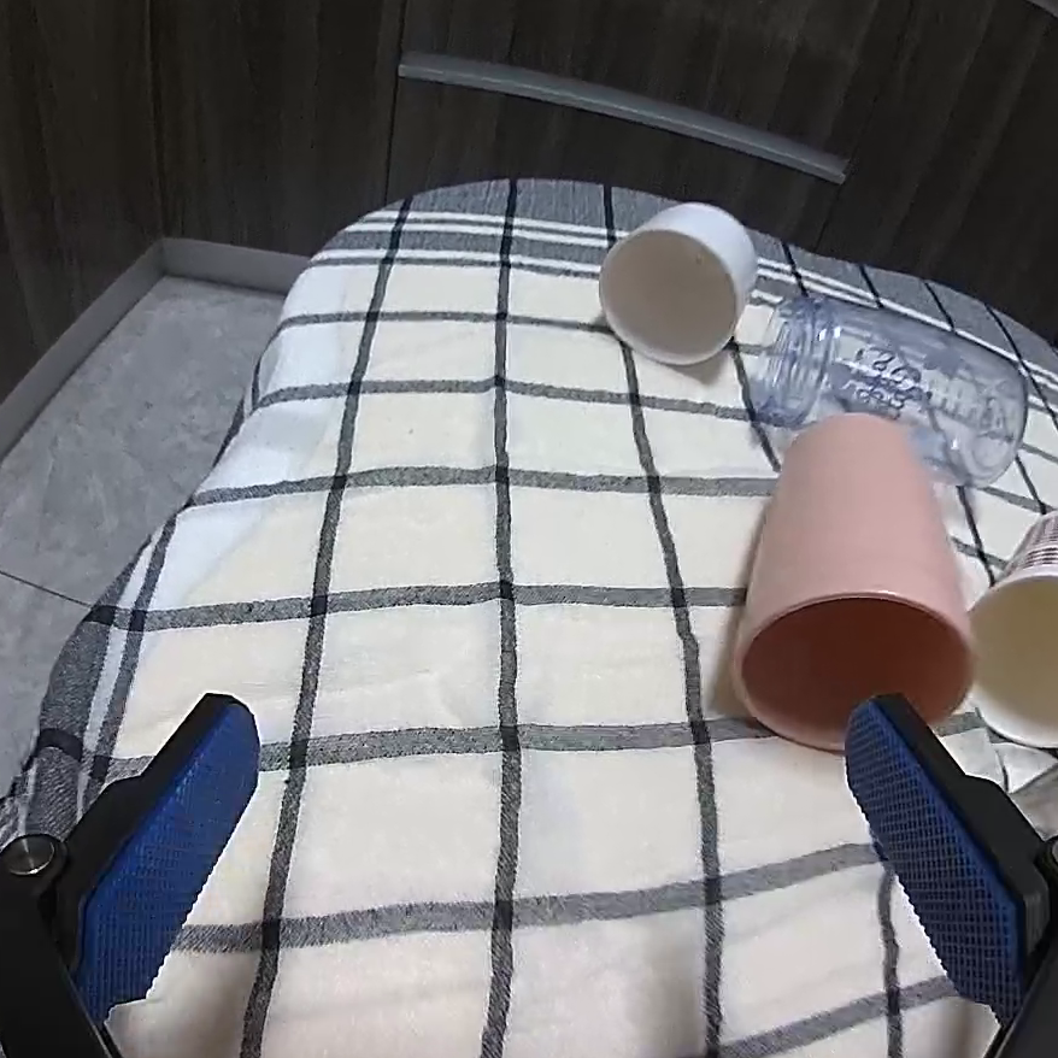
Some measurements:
<question>Counting pixel rows from the top of the image, which of the white cup seen at (677, 282) or the pink cup seen at (832, 516) has the lower row index?</question>
<answer>the white cup</answer>
<question>Suppose you list the objects from nearest to farthest relative to the camera. Is the pink cup seen at (832, 516) listed later than the white cup seen at (677, 282)?</question>
<answer>no</answer>
